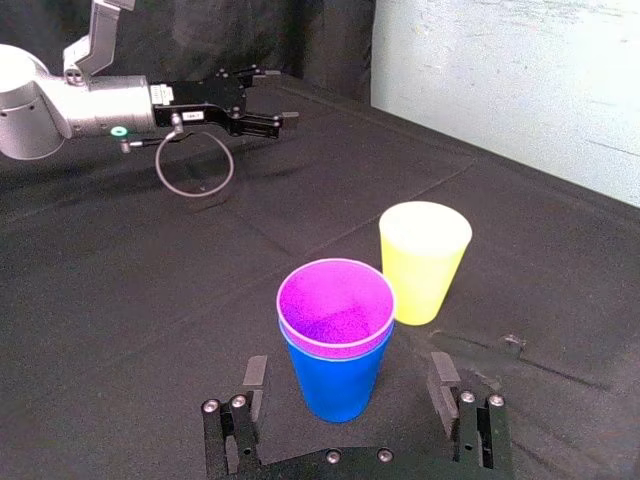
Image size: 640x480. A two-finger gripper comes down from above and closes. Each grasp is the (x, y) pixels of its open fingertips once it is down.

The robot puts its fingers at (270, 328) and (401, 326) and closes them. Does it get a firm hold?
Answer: Yes

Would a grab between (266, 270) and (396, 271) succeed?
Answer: No

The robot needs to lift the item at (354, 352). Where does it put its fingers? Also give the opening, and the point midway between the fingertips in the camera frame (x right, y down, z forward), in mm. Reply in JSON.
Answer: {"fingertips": [[263, 331], [410, 333]], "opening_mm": 85, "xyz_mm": [7, 50, 227]}

